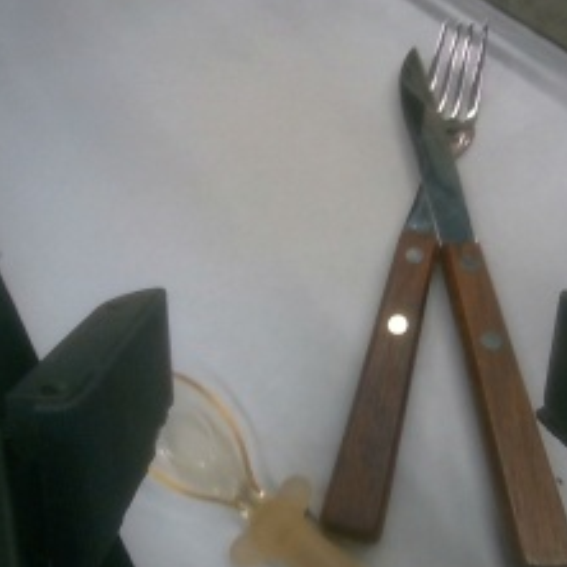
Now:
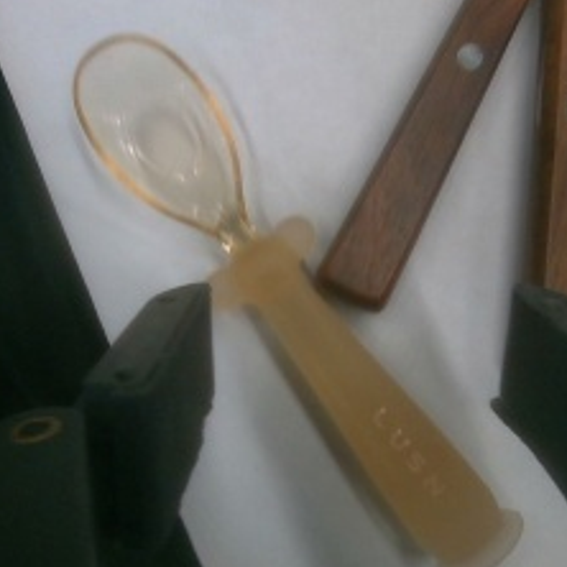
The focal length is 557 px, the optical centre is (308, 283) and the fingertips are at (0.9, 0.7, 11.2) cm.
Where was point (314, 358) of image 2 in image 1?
out of view
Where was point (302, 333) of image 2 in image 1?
out of view
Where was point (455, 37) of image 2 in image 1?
[384, 313]
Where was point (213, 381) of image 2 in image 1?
out of view
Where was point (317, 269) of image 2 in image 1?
[320, 515]
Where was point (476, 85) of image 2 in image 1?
[408, 344]
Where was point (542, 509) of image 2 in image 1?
out of view
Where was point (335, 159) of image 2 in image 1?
[318, 422]
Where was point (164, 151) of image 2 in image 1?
[187, 447]
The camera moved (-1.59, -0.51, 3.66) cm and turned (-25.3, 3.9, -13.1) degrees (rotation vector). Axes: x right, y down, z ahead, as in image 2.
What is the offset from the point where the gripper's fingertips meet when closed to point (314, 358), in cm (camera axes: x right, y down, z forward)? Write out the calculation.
In image 1: out of view, so can't triangulate
Depth: about 12.0 cm
Right of the camera = (x - centre x) * depth / focal length = (314 - 308) * 12.0 / 557 = 0.1 cm
Down from the camera = (y - centre y) * depth / focal length = (358 - 283) * 12.0 / 557 = 1.6 cm
From the fingertips = (right, down, depth) - fingertips = (0.1, 1.6, 12.0) - (0.9, 0.7, 11.2) = (-0.8, 0.9, 0.8) cm
Between the fingers? maybe
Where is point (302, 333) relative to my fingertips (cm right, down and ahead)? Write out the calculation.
In image 1: out of view, so can't triangulate
Depth: about 12.1 cm
Right of the camera = (x - centre x) * depth / focal length = (302 - 308) * 12.1 / 557 = -0.1 cm
Down from the camera = (y - centre y) * depth / focal length = (333 - 283) * 12.1 / 557 = 1.1 cm
From the fingertips = (right, down, depth) - fingertips = (-0.1, 1.1, 12.1) - (0.9, 0.7, 11.2) = (-1.0, 0.4, 0.9) cm
Between the fingers? maybe
